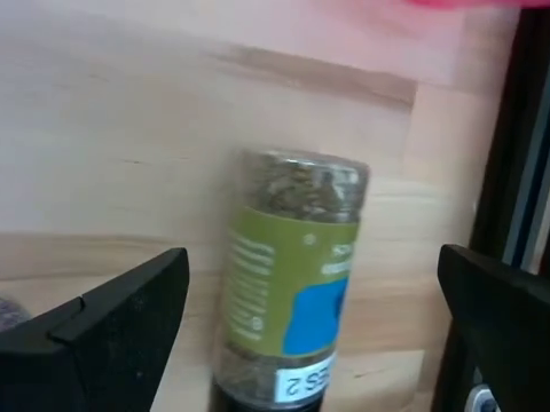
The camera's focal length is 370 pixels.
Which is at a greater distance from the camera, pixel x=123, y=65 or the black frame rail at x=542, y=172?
black frame rail at x=542, y=172
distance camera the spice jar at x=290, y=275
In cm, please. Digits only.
11.9
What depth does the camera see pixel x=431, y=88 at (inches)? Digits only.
6.3
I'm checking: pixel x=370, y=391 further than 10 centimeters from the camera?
yes
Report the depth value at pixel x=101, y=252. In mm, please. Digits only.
140
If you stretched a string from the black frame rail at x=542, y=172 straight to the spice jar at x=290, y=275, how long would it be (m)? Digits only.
0.134
